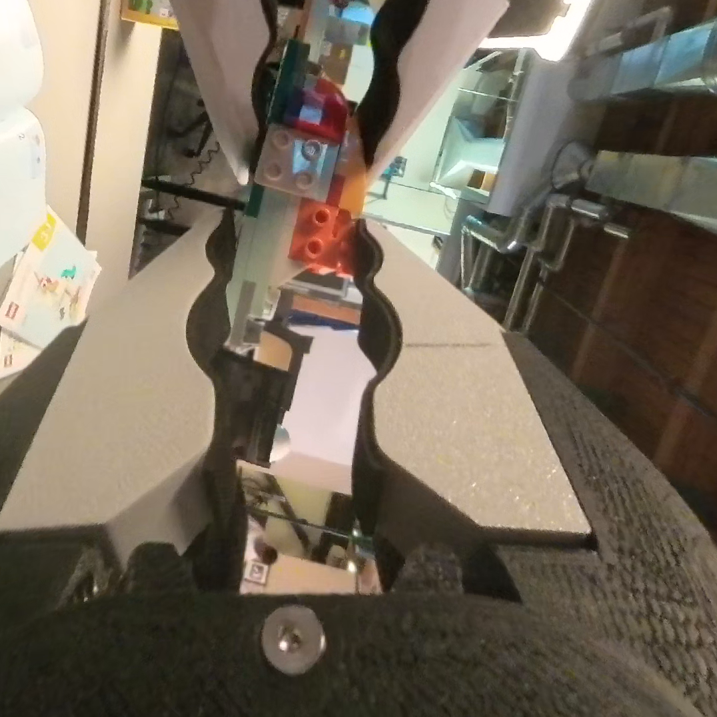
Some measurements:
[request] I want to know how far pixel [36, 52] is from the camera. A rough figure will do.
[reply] 37 cm.
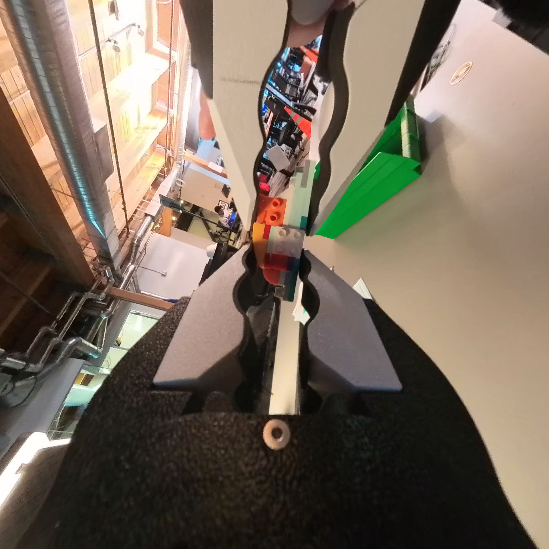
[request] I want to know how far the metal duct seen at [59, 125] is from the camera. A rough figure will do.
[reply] 216 cm.
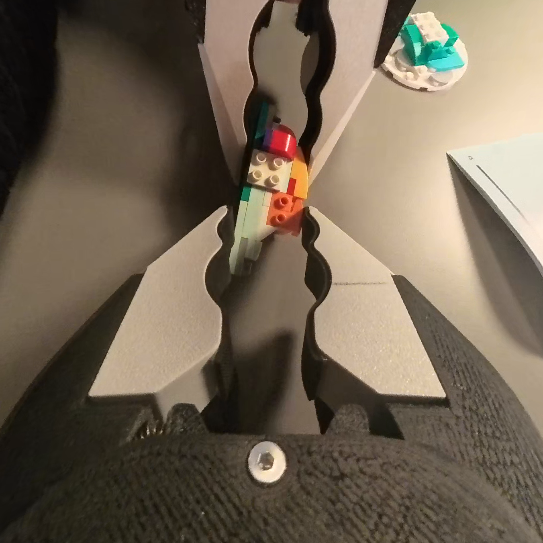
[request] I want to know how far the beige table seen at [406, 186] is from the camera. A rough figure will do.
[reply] 18 cm.
